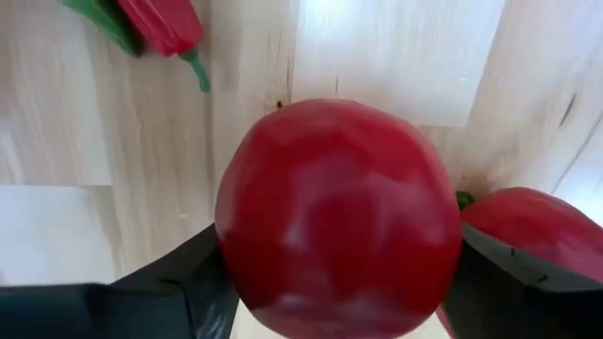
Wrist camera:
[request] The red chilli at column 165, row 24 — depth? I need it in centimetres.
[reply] Approximately 8.2 cm.
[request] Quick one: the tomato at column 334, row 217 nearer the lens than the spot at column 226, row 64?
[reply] Yes.
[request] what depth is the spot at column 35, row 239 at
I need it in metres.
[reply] Depth: 0.111 m.
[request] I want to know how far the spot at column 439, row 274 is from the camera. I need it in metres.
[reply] Its depth is about 0.072 m.
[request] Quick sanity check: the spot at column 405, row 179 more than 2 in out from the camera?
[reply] Yes.
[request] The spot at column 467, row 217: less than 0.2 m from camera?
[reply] Yes.
